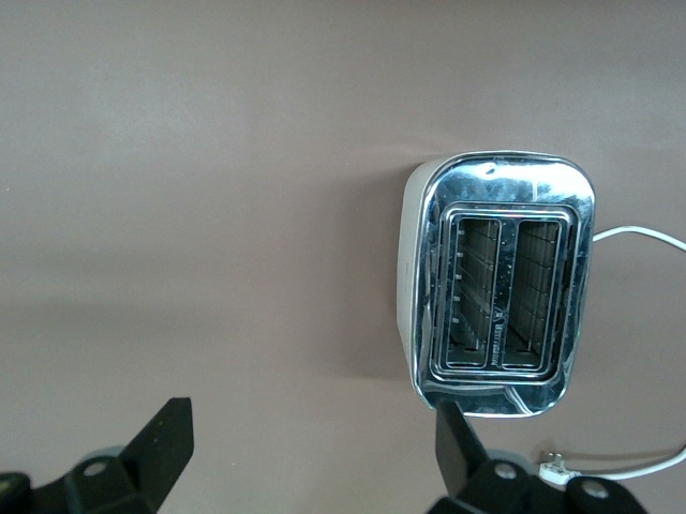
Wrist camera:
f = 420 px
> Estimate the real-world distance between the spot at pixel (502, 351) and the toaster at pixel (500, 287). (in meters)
0.063 meters
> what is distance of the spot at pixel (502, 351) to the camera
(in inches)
15.1 inches
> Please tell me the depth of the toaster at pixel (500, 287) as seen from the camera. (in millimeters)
369 millimeters
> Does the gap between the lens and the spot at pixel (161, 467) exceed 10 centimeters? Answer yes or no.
Yes
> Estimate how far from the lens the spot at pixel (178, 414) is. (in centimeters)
13.8 centimeters
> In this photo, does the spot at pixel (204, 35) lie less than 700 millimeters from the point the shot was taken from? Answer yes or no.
Yes
